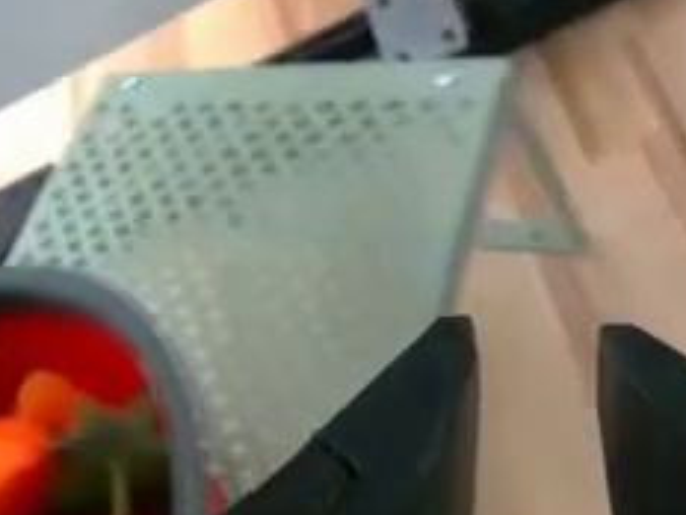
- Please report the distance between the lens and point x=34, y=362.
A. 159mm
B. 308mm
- B.
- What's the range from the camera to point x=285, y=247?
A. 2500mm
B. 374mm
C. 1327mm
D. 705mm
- B.
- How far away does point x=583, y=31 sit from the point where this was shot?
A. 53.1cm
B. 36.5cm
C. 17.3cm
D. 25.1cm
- A.
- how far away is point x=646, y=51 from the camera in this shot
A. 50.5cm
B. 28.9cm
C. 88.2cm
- A.
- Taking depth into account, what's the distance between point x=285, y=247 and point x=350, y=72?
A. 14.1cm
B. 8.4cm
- B.
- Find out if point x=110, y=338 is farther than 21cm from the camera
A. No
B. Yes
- B.
